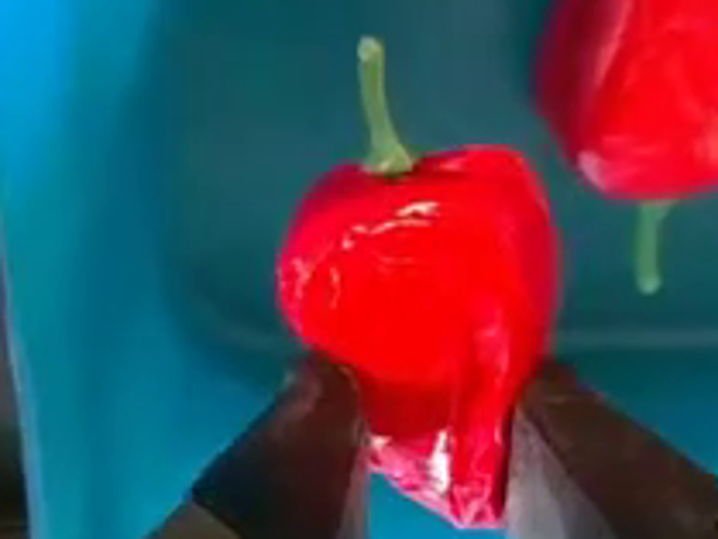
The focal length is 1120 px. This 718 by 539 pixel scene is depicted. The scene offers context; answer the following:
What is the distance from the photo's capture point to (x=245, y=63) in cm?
15.3

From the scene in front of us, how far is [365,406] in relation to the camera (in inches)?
4.04

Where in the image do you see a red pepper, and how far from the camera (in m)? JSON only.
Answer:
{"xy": [424, 276], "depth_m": 0.099}

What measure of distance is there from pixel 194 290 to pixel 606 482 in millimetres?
101

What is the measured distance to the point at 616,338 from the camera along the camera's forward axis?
0.600 feet

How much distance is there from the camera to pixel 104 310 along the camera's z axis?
0.131 metres

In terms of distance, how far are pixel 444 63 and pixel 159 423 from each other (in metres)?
0.064

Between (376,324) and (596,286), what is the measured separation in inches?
3.35

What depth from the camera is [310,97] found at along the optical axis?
0.157 meters

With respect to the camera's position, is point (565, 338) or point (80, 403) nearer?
point (80, 403)

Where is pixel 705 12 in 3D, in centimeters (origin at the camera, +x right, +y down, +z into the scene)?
(4.4, -3.3, 14.2)

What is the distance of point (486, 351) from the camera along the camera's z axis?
0.327 feet

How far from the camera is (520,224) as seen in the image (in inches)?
4.00

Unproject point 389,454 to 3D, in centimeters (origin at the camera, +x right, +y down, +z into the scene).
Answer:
(0.3, 1.7, 10.4)

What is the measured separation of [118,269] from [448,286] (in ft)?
0.185

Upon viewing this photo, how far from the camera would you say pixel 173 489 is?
0.496ft

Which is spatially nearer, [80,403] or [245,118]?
[80,403]
